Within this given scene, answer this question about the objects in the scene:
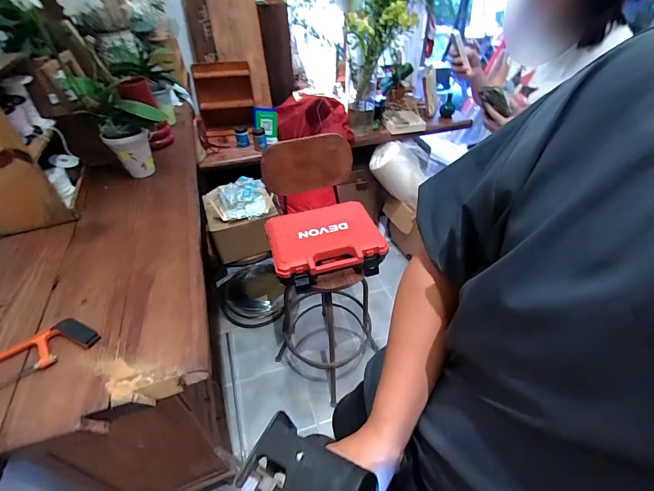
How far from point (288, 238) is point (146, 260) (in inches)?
18.40

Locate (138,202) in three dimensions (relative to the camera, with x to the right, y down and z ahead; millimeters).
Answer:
(-541, -123, 947)

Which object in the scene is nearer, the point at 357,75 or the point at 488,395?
the point at 488,395

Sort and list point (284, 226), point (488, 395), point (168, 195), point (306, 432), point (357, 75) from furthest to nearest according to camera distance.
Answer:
1. point (357, 75)
2. point (306, 432)
3. point (284, 226)
4. point (168, 195)
5. point (488, 395)

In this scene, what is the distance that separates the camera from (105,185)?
3.360ft

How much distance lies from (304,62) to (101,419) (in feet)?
7.119

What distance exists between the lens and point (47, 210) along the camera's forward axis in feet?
2.780

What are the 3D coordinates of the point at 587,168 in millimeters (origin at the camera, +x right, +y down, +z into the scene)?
(161, -48, 203)

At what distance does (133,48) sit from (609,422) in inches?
63.58

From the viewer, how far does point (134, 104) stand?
0.923m

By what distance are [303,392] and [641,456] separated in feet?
4.951

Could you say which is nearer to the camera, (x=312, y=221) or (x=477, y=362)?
(x=477, y=362)

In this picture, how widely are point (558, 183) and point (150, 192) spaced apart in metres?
1.039

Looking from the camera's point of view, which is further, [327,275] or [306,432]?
[306,432]

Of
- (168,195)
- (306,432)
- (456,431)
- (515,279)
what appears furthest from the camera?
(306,432)

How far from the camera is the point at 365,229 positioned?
1.145 m

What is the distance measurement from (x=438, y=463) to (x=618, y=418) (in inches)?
8.62

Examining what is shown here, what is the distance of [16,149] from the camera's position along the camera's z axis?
2.442ft

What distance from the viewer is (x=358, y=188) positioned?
7.080ft

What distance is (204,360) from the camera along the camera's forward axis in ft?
1.892

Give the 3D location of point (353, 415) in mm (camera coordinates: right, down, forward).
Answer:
(70, 447, 864)

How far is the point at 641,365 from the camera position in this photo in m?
0.179

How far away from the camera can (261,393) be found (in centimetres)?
153.0
